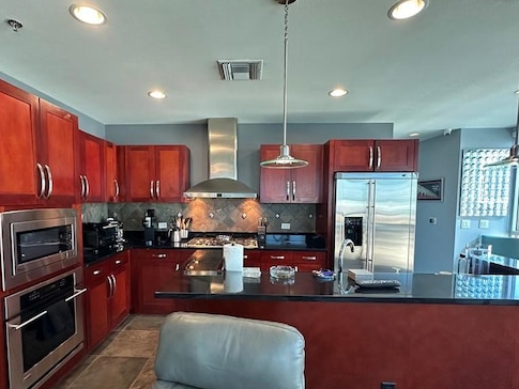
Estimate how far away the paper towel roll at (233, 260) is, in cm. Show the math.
Edges: (233, 243), (233, 272)
Physical size: about 21.7 cm
Size in the image = 272 - 243 = 29 px
Focal length: about 300 px
Distance from the camera = focal length * physical size / size in the image = 300 * 21.7 / 29 = 224.5 cm
